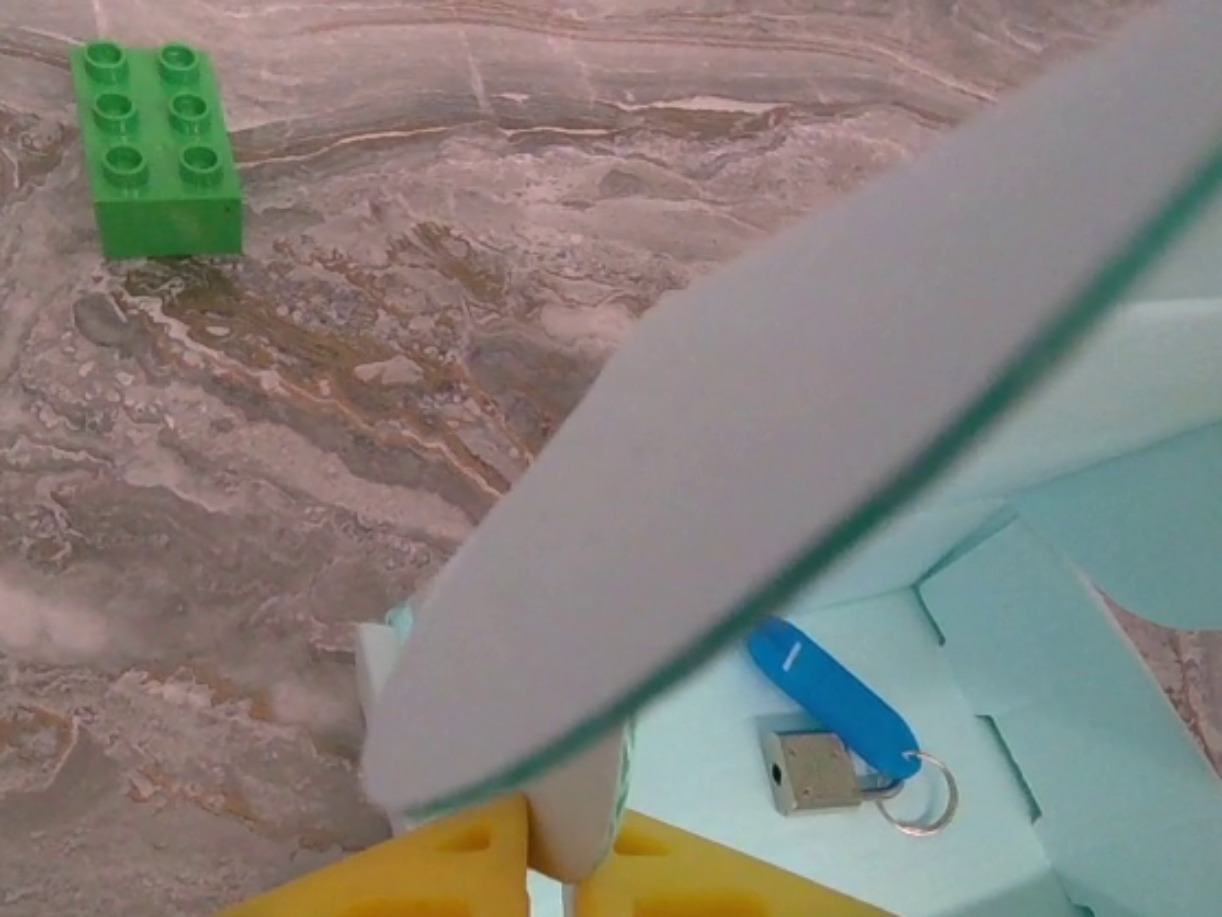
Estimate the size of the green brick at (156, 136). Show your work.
Real size: about 5.1 cm
Edge pixels: (143, 48), (175, 254)
Size in pixels = sqrt((175 - 143)^2 + (254 - 48)^2) = 208 px
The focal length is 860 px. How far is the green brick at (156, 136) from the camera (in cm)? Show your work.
Distance from the camera = focal length * real size / size in pixels = 860 * 5.1 / 208 = 21.1 cm
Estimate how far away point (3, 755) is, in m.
0.155
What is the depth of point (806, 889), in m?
0.069
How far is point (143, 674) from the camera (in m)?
0.168
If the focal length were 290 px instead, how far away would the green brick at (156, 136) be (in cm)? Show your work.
Distance from the camera = focal length * real size / size in pixels = 290 * 5.1 / 208 = 7.1 cm
